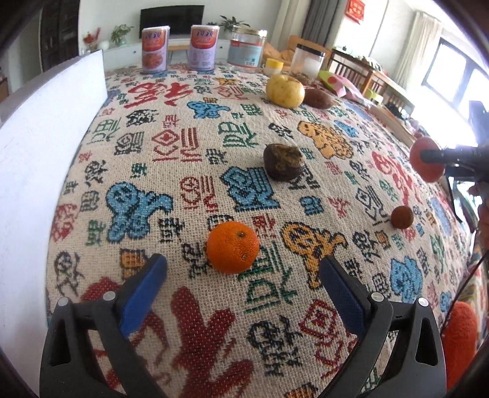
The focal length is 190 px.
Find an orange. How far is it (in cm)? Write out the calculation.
Location: (233, 246)
Edge pixels: (219, 272), (243, 224)
Size in the image = √((243 - 219)² + (272 - 224)²) = 54 px
Actual size ≈ 3.2 cm
Depth = focal length × actual size / size in the image = 190 × 3.2 / 54 = 11.3 cm
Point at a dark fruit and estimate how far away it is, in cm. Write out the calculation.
Location: (283, 161)
Edge pixels: (263, 161), (303, 163)
Size in the image = √((303 - 263)² + (163 - 161)²) = 40 px
Actual size ≈ 3.7 cm
Depth = focal length × actual size / size in the image = 190 × 3.7 / 40 = 17.6 cm
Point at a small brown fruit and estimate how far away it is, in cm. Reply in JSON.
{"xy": [402, 217], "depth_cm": 15.6}
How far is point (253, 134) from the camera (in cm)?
21.6
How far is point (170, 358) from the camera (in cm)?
7.6
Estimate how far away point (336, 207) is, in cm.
17.0
